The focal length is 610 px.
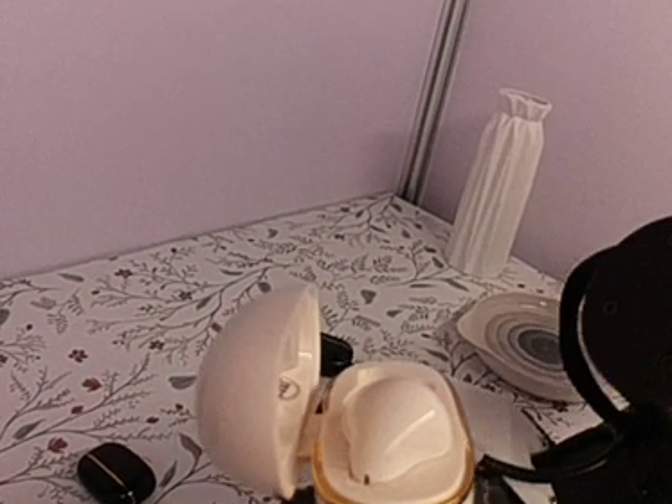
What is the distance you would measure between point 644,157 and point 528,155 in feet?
0.59

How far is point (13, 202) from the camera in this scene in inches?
21.59

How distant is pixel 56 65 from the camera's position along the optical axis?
20.42 inches

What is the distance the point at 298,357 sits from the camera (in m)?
0.09

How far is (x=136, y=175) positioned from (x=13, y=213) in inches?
5.64

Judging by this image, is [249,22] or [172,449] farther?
[249,22]

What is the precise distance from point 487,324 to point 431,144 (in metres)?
0.41

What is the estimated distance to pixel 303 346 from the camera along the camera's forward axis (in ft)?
0.29

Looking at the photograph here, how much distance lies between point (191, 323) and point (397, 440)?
21.17 inches

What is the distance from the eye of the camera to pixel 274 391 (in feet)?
0.26

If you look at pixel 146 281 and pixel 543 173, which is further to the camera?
pixel 543 173

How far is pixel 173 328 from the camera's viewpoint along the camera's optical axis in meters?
0.57

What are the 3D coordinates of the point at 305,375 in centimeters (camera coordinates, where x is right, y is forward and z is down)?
(-0.4, 8.6, 1.7)

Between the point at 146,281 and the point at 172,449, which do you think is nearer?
the point at 172,449

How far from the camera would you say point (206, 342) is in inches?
22.39

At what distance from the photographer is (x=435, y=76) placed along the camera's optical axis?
3.048ft

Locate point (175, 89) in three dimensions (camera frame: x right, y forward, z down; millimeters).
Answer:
(-174, 628, -171)

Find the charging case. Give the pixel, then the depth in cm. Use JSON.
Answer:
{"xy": [390, 492], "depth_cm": 7.3}
